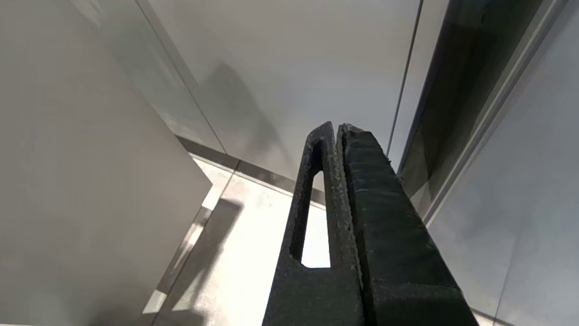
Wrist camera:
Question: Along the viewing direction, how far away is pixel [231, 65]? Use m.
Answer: 0.51 meters

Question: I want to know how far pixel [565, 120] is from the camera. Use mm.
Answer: 286 millimeters

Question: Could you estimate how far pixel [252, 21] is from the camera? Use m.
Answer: 0.40 meters

